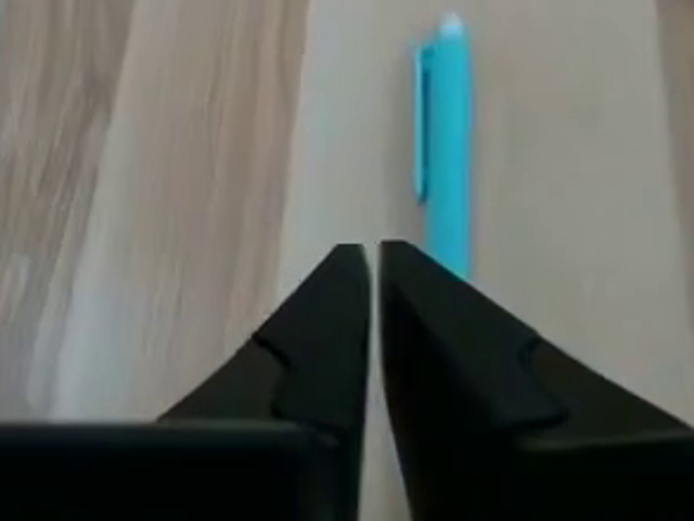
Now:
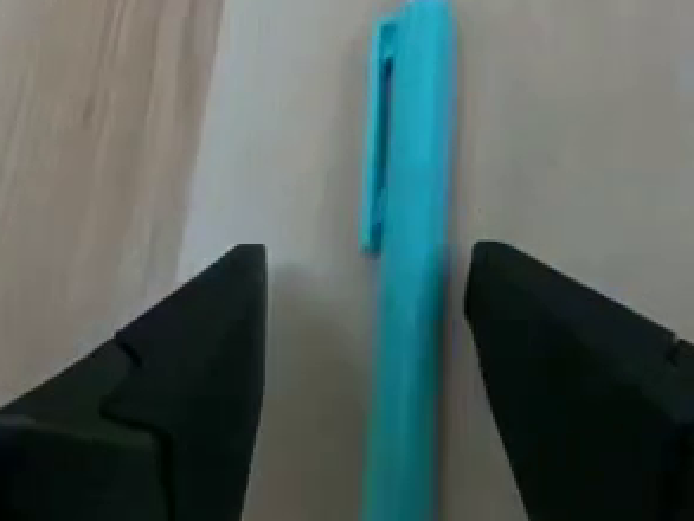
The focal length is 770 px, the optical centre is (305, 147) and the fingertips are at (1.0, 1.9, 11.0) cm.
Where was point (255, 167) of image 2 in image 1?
[335, 146]
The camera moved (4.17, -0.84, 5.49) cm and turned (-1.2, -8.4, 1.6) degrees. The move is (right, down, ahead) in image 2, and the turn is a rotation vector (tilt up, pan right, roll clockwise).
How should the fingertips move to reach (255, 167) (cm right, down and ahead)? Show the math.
Same point in image 1: (335, 146)
Lens distortion: small
With the camera's turn undone = (335, 146) rotated by (1.2, 8.4, -1.6) degrees = (449, 127)
Shift in x = 449 - 255 = 194 px
Pixels from centre = 449 - 305 = 144 px
Depth = (focal length * move right - pixels from centre * move ahead) / shift = (770 * 4.17 - 144 * 5.49) / 194 = (3210.9 - 790.56) / 194 = 2420.34 / 194 = 12.5 cm
Right of the camera = (x - centre x) * depth / focal length = (255 - 305) * 12.5 / 770 = -0.8 cm
Down from the camera = (y - centre y) * depth / focal length = (167 - 147) * 12.5 / 770 = 0.3 cm
From the fingertips = (right, down, depth) - fingertips = (-0.8, 0.3, 12.5) - (1.0, 1.9, 11.0) = (-1.8, -1.6, 1.5) cm
Between the fingers? no
